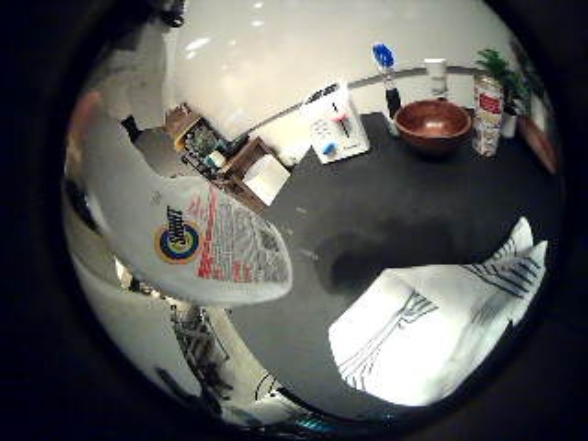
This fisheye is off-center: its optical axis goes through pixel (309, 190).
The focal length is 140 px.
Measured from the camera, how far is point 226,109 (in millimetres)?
1047

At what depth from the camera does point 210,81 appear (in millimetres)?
821

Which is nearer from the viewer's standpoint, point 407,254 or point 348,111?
point 407,254

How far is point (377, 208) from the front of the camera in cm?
27.0

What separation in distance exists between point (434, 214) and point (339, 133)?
0.296 metres

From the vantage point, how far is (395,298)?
5.57 inches

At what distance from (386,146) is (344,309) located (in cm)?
41.0

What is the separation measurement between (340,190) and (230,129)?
1506 millimetres

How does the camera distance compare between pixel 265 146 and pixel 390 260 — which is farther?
pixel 265 146

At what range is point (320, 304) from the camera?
201 millimetres

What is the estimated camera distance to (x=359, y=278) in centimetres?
20.3

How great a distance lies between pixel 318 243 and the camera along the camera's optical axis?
0.948ft

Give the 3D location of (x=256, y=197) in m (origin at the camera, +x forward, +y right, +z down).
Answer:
(1.117, -0.477, 0.097)

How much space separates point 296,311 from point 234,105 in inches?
53.59

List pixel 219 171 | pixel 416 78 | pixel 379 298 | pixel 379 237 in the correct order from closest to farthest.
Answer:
pixel 379 298
pixel 379 237
pixel 416 78
pixel 219 171

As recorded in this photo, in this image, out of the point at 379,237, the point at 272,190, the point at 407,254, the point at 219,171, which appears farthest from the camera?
the point at 219,171

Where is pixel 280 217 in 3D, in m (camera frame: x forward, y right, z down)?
(0.404, -0.098, 0.095)

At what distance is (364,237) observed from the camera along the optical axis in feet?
0.807

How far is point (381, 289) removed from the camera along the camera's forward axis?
0.165m

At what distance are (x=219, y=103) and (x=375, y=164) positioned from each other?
56.53 inches

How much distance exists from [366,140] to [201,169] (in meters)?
4.165

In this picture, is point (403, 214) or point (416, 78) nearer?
point (403, 214)

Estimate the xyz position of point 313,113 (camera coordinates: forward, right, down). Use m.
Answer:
(0.335, 0.001, -0.191)
